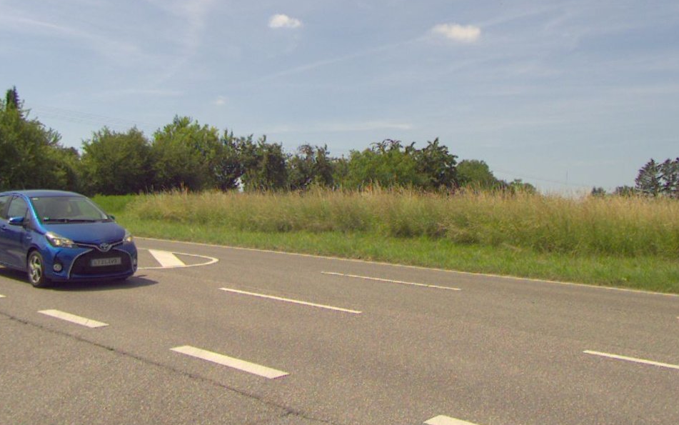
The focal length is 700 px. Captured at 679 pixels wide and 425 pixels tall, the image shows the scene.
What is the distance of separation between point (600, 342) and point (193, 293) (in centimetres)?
532

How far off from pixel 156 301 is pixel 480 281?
18.7 feet

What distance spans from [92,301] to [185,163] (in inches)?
1548

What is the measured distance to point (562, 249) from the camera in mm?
15945

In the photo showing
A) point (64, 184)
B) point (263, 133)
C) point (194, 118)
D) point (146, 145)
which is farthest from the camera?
point (263, 133)

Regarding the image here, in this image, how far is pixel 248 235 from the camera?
20.1 m

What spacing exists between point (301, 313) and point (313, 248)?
378 inches

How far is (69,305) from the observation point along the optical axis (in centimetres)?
878

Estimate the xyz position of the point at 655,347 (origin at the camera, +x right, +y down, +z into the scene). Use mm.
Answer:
(3093, 1287, 7422)

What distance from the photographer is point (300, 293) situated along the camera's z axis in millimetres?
10307

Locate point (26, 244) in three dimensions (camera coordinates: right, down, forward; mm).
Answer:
(-5154, 516, 11075)

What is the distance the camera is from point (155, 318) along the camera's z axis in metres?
8.12

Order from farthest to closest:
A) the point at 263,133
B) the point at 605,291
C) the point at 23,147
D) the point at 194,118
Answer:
the point at 263,133, the point at 194,118, the point at 23,147, the point at 605,291

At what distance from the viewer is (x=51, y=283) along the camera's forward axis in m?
10.7

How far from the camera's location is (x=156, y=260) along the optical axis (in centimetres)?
1382

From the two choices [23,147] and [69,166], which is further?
[69,166]

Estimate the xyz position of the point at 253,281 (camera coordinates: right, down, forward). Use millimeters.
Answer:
(-1410, 1067, 11193)

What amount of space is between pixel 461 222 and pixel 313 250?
12.3ft

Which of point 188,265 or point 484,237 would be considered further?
point 484,237

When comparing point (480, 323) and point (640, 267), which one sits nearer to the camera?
point (480, 323)

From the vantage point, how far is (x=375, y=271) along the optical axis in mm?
13060

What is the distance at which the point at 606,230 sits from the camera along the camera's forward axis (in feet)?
51.6

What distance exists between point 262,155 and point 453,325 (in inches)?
1862
